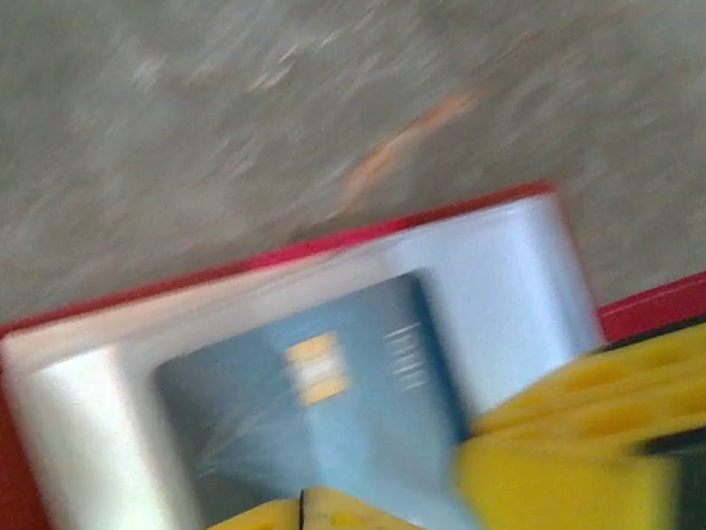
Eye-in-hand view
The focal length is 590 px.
How far away from the viewer does point x=578, y=94 sit? (in cm) Leave out the unit.
Answer:
20.4
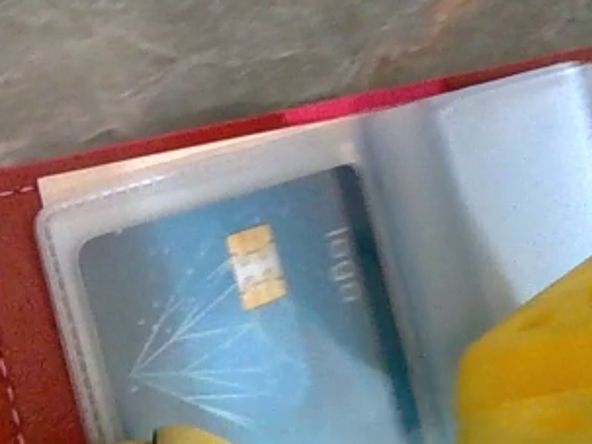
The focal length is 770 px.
How far away from the viewer does point x=366, y=237 sit? (in cm) Leave out the unit.
Answer:
12.8
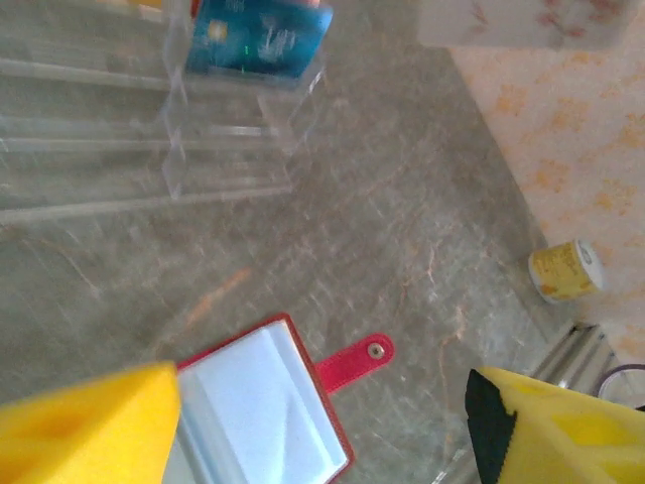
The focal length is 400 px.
How far away from the viewer does point x=401, y=160 sit? (in cm) Leave out the unit.
Answer:
43.0
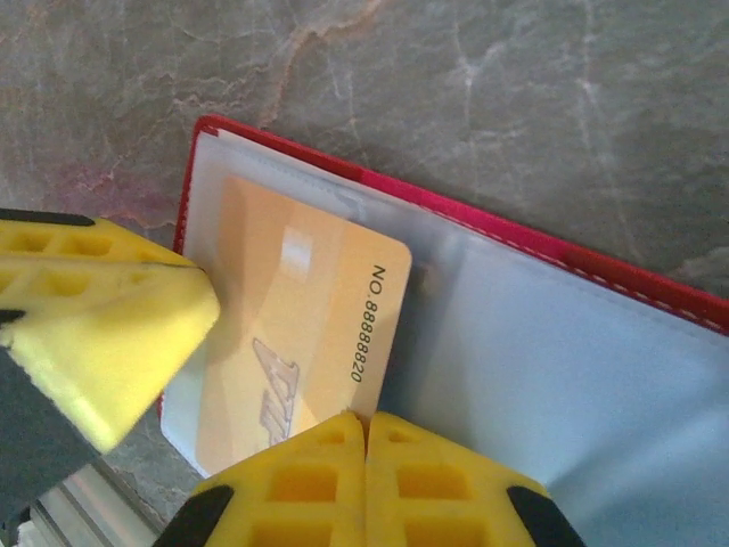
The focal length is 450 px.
How far away from the viewer does point x=340, y=383 sit? (in cm) Leave out the unit.
Answer:
9.0
